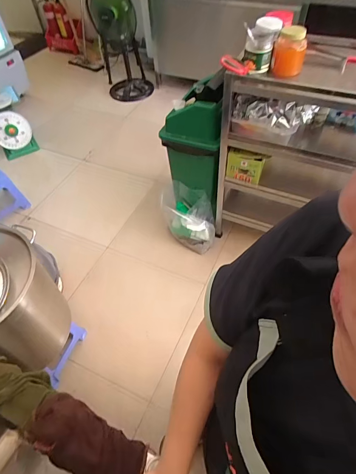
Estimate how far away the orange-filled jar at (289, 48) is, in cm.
107.8
